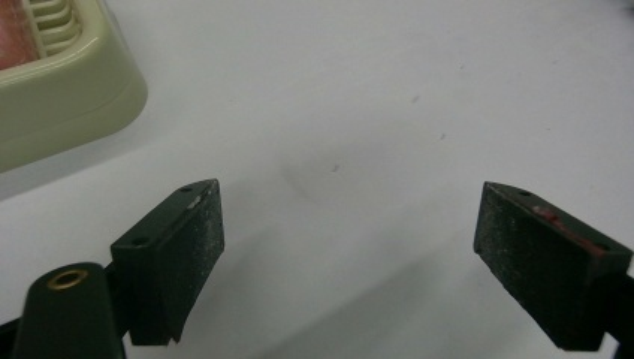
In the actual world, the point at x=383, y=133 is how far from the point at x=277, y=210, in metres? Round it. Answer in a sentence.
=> The distance from the point at x=383, y=133 to the point at x=277, y=210 is 0.06m.
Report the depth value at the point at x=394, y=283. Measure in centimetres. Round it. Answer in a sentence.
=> From where the picture was taken, the point at x=394, y=283 is about 11cm away.
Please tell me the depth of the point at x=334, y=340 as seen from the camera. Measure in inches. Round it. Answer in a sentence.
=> From where the picture was taken, the point at x=334, y=340 is about 4in away.
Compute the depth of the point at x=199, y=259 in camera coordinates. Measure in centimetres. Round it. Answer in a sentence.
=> The z-distance from the camera to the point at x=199, y=259 is 8cm.
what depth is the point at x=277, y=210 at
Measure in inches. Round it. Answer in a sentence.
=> From where the picture was taken, the point at x=277, y=210 is about 5in away.
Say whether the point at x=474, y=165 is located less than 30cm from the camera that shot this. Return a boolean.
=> True
